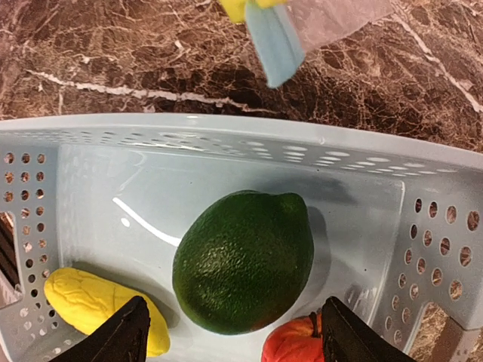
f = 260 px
<question>will need to grip the green fruit, how wide is it</question>
<answer>67 millimetres</answer>
<question>Where along the depth axis is the green fruit, counting from the camera?</question>
<answer>104 millimetres</answer>
